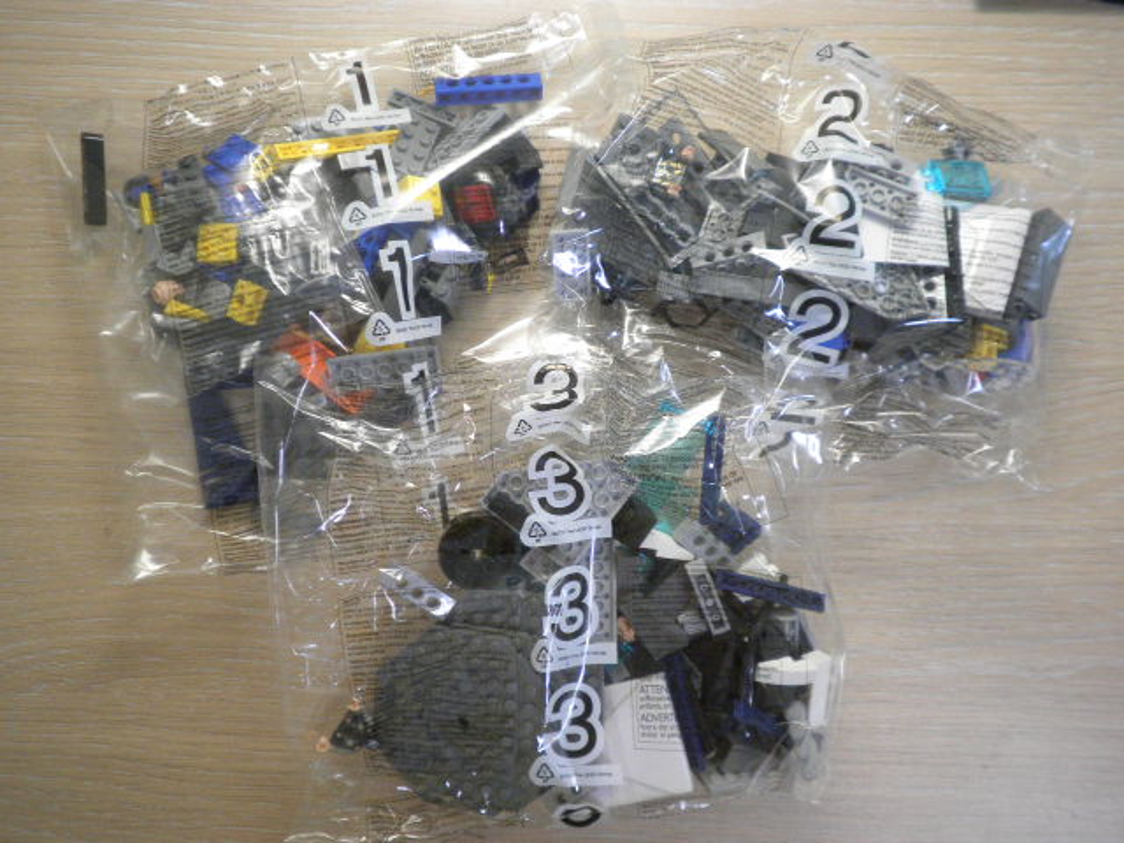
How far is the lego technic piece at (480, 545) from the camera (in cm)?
44.2
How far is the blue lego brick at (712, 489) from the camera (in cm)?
44.1
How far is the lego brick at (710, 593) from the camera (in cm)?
43.4
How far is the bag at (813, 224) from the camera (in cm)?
44.6
